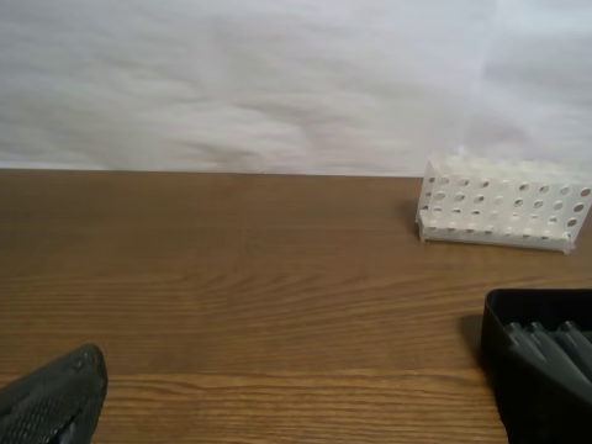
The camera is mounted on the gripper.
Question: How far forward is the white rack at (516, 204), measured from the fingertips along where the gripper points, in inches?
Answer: Around 14.5 in

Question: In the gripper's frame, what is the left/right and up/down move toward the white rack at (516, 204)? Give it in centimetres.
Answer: Right 23.1 cm and down 11.3 cm

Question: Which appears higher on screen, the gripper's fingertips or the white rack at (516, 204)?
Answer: The white rack at (516, 204)

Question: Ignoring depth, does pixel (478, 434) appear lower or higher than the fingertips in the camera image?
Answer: Lower

